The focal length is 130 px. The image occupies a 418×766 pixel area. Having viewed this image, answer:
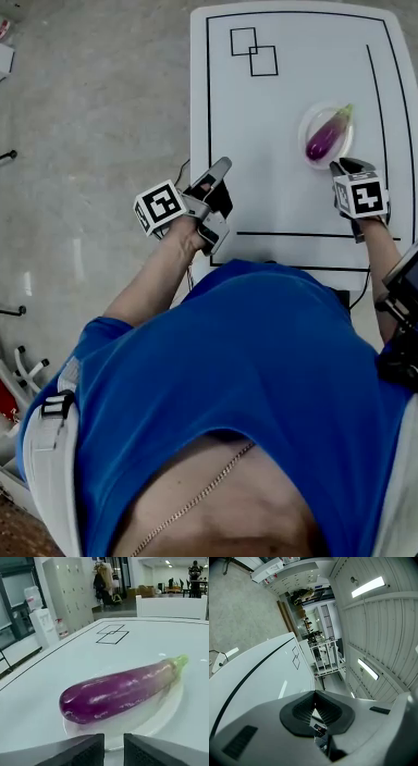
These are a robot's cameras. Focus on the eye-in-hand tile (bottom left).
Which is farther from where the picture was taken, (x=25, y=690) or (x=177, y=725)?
(x=25, y=690)

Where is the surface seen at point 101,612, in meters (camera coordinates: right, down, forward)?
(-0.087, -1.307, 3.368)

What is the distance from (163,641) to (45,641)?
97.42 inches

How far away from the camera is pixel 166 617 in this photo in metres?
0.546

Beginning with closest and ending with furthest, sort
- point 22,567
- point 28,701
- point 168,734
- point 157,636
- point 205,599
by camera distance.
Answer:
point 168,734, point 28,701, point 157,636, point 205,599, point 22,567

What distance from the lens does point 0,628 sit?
213.6 cm

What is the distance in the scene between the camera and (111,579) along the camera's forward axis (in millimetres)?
3302

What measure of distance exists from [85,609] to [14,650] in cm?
174.7

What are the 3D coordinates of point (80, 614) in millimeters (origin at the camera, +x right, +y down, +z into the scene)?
(-549, -1065, 2837)

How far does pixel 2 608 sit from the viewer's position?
82.47 inches

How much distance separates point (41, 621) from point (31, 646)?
2.097ft

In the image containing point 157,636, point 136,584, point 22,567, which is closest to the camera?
point 157,636

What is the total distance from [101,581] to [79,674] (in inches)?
145.06

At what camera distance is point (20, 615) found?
2.420 metres

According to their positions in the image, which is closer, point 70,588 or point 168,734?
point 168,734

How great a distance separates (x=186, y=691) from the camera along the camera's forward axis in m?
0.141

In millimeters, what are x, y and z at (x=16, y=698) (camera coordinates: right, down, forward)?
(-156, 62, 200)

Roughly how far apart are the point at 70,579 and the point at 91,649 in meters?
2.791

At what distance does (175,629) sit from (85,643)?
0.240m

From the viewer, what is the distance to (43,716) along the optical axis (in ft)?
0.515

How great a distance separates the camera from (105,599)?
11.714ft

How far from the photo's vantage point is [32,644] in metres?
2.521

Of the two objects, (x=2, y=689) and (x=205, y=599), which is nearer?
(x=2, y=689)
